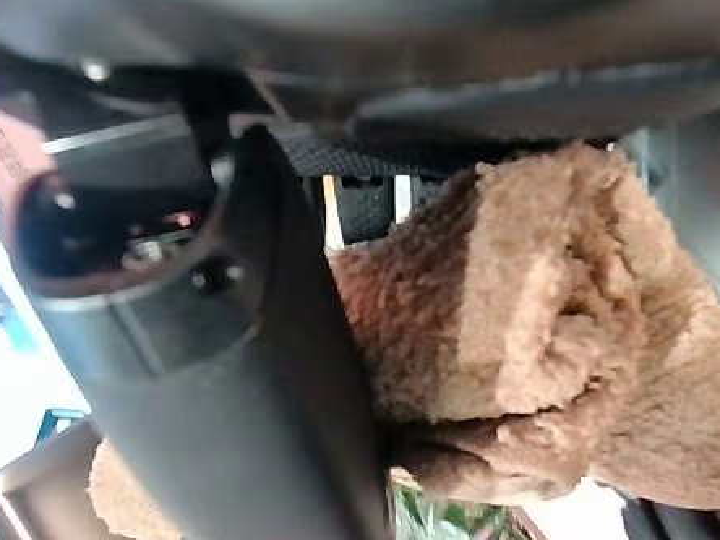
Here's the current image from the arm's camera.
what depth is point (151, 450) at
A rough figure will do.
Answer: around 66 mm
So how far away from us is point (427, 235) in this picture? A rough figure will do.
Answer: around 79 mm
which is deeper point (672, 409) or point (270, 88)
Answer: point (672, 409)
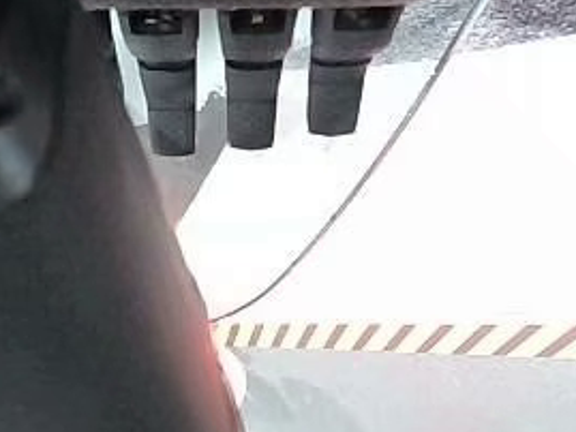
what depth is point (97, 65) at
A rough figure will do.
Answer: around 60 mm
So how far away from us is point (97, 43) in this picture? A rough figure will do.
Answer: around 61 mm
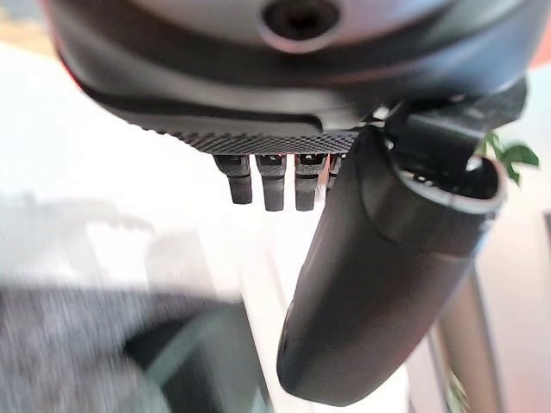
what depth is point (342, 277) at
A rough figure will do.
Answer: around 62 mm
So how far away from us is point (451, 79) in this picture? A rough figure will do.
Answer: around 46 mm
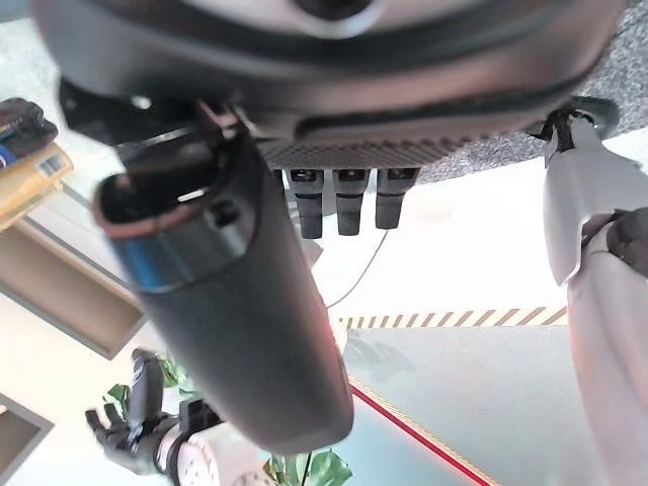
what depth is point (207, 348) at
A rough figure will do.
Answer: around 63 mm
So how far away from us is point (133, 169) in this picture? A rough figure will do.
Answer: around 50 mm
